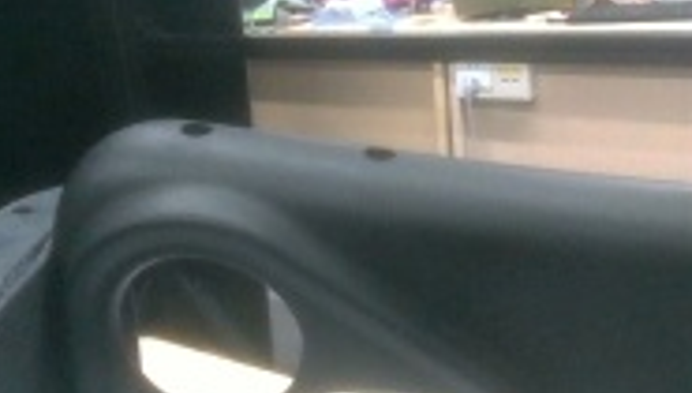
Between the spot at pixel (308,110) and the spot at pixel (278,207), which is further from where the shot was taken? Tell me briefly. The spot at pixel (308,110) is the farther one.
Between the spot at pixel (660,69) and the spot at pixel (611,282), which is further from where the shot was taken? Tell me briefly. The spot at pixel (660,69) is the farther one.
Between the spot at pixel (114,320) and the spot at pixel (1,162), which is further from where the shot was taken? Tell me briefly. The spot at pixel (1,162) is the farther one.
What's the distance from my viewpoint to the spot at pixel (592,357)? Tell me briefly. Close to 80mm.
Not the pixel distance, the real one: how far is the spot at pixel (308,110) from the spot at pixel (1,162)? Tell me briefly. About 755mm.
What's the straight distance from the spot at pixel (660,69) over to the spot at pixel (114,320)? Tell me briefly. Estimated: 1570mm.
